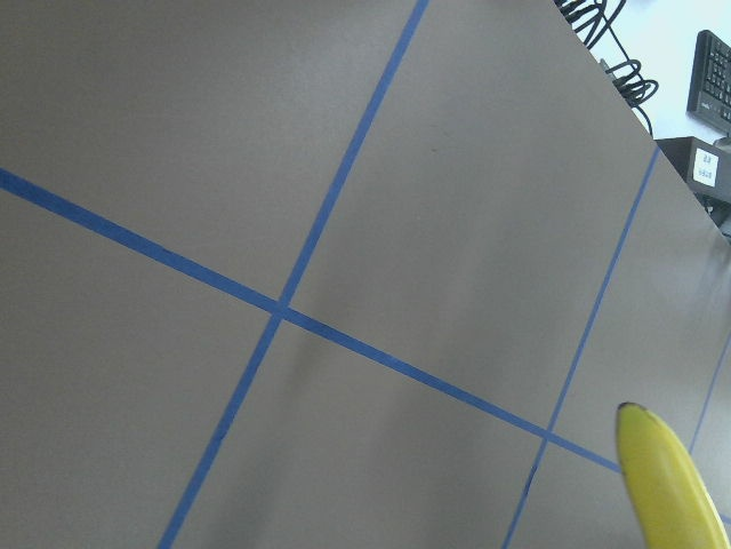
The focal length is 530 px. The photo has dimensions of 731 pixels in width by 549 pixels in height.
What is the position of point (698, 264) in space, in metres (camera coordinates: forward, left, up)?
(0.797, -0.502, 0.018)

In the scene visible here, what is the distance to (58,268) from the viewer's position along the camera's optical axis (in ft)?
1.04

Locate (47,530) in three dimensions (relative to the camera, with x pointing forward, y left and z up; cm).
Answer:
(33.2, 20.0, -15.9)

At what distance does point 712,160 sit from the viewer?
2.852 ft

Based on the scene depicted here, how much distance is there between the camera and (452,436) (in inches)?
21.04

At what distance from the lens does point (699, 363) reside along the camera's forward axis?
0.85 metres

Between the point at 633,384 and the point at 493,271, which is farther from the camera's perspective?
the point at 633,384

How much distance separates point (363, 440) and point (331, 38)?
33.4 cm

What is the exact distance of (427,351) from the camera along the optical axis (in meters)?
0.50

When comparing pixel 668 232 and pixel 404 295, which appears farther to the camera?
pixel 668 232

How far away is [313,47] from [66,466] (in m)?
0.33

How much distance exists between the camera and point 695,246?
785mm

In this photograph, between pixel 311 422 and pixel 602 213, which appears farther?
pixel 602 213

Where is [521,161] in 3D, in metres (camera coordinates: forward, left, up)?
(0.543, -0.160, 0.118)

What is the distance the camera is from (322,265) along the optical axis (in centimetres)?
42.3

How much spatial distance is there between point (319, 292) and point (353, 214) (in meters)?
0.07

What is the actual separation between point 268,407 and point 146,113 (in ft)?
0.74

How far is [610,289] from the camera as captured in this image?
669 mm

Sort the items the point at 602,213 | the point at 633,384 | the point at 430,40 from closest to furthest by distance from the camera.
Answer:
1. the point at 430,40
2. the point at 602,213
3. the point at 633,384

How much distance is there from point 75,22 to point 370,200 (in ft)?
0.77

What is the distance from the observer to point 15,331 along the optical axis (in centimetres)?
30.9

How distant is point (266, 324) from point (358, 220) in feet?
0.37

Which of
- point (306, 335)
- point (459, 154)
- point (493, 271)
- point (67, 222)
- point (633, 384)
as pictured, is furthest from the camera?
point (633, 384)
